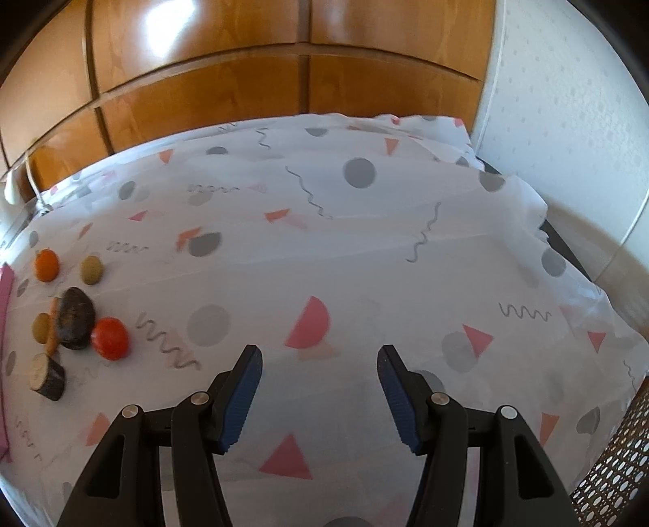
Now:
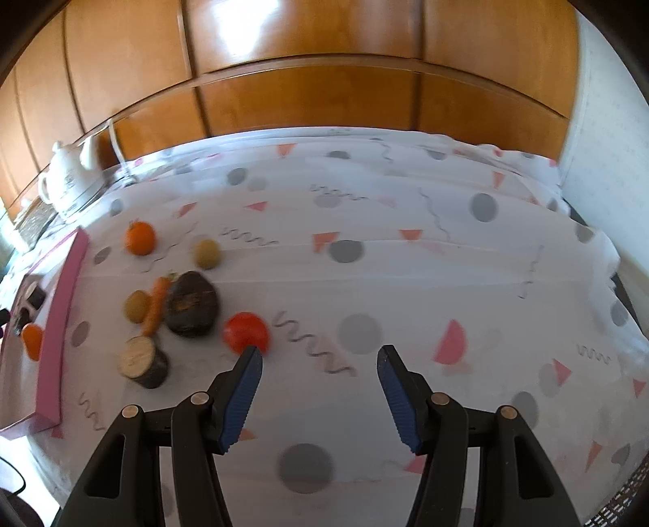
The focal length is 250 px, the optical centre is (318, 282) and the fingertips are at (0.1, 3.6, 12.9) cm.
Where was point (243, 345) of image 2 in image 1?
[106, 350]
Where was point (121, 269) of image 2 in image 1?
[34, 297]
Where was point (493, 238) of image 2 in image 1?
[375, 203]
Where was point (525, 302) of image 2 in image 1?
[417, 266]
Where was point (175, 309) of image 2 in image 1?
[62, 324]
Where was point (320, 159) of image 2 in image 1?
[198, 158]
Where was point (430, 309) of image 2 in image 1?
[286, 289]
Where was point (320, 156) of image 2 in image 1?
[199, 156]
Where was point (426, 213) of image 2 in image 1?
[299, 191]
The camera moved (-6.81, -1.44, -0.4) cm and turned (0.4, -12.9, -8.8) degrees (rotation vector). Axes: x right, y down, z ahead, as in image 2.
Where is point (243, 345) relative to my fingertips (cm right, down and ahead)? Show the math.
Same point in image 1: (106, 350)
Lens distortion: too large to triangulate
Depth ≈ 14.5 cm
Right of the camera ≈ -4.6 cm
Down from the camera ≈ 3.9 cm
Offset = (right, down, depth) − fingertips = (-4.6, 3.9, 14.5) − (0.1, 3.6, 12.9) = (-4.7, 0.3, 1.6) cm
Would the fingertips close on that exact spot? maybe
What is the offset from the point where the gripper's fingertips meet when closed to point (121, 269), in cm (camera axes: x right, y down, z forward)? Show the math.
Same point in image 1: (34, 297)
Lens distortion: too large to triangulate
Depth ≈ 21.6 cm
Right of the camera ≈ -22.2 cm
Down from the camera ≈ -1.5 cm
Offset = (right, down, depth) − fingertips = (-22.2, -1.5, 21.6) − (0.1, 3.6, 12.9) = (-22.3, -5.1, 8.7) cm
Would the fingertips close on that exact spot? no
